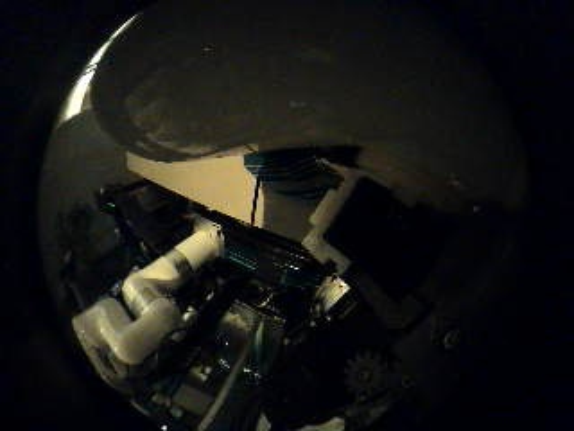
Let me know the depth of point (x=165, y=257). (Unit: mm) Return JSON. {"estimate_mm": 258}
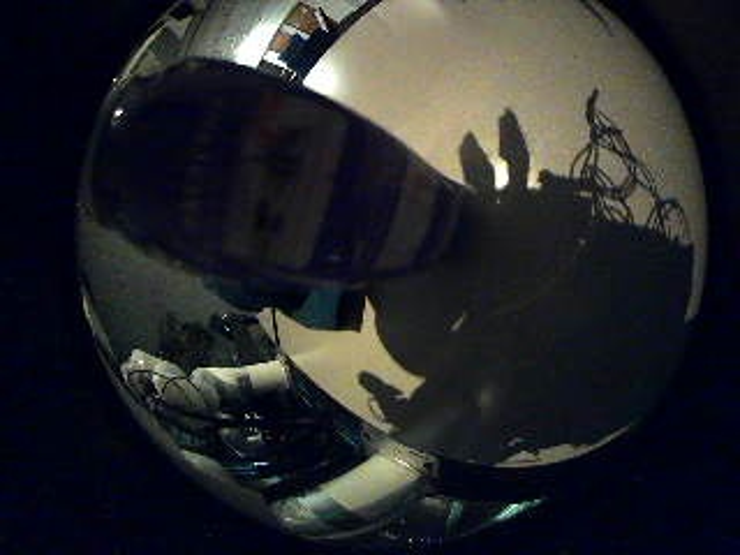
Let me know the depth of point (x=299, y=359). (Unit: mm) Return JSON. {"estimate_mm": 221}
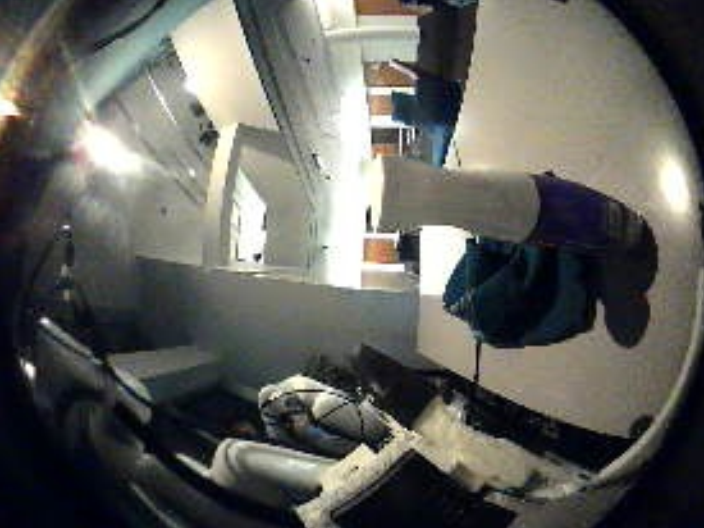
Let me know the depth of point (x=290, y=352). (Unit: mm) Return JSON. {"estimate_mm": 2219}
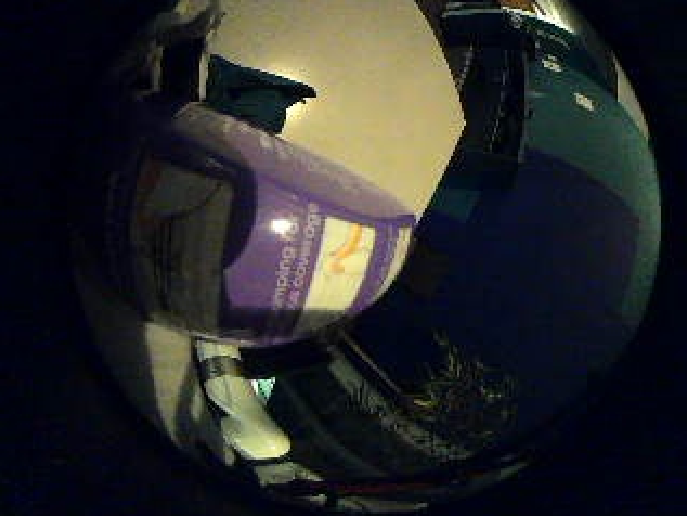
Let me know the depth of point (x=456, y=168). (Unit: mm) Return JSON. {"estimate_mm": 869}
